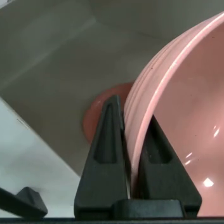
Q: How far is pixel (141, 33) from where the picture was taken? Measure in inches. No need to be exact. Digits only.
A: 22
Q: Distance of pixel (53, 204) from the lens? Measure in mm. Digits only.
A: 200
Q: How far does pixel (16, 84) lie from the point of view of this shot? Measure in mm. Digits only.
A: 488
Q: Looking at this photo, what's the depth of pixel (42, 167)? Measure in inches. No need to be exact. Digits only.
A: 7
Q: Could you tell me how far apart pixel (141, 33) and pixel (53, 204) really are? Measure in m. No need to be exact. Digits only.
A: 0.48
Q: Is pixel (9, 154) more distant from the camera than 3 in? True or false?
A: true
